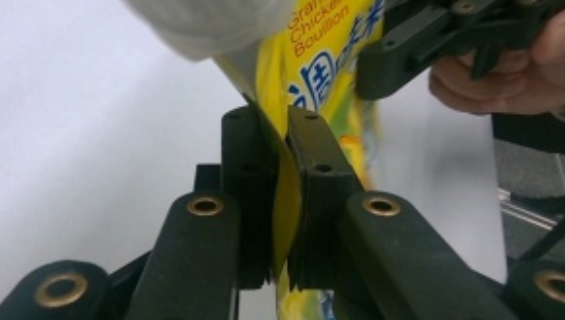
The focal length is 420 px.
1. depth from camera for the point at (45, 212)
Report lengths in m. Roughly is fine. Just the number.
0.20
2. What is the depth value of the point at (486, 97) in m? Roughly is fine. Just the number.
0.23
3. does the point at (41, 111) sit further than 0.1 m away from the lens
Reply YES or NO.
YES
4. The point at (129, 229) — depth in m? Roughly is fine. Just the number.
0.21
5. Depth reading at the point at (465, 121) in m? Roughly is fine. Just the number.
0.36
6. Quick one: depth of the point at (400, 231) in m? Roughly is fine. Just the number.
0.07
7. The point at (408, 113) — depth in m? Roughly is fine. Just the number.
0.35
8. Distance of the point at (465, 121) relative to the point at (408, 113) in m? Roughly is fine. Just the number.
0.05
